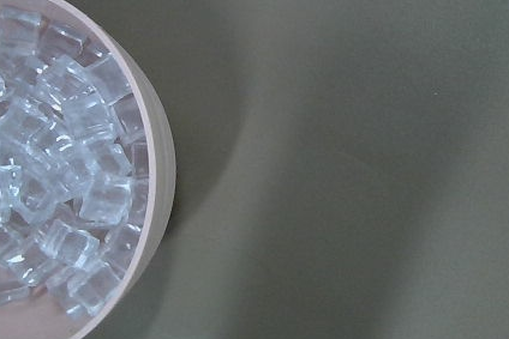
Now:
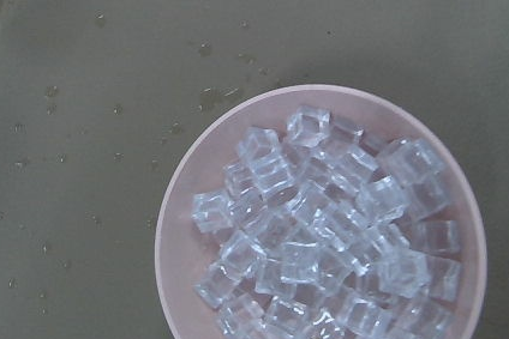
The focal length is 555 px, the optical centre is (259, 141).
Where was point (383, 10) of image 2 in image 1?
out of view
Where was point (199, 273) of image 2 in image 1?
out of view
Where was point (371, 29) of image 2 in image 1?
out of view
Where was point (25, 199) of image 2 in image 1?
out of view
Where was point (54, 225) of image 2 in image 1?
out of view
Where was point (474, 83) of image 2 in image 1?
out of view
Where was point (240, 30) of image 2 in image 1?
out of view
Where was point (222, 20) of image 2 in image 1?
out of view
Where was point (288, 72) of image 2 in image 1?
out of view
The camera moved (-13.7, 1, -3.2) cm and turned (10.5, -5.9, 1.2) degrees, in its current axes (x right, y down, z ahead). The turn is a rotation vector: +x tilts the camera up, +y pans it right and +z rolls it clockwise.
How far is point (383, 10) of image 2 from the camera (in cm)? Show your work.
In image 1: out of view, so can't triangulate
Depth ≈ 43.0 cm
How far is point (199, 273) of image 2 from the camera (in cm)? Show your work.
In image 1: out of view, so can't triangulate
Depth ≈ 38.1 cm
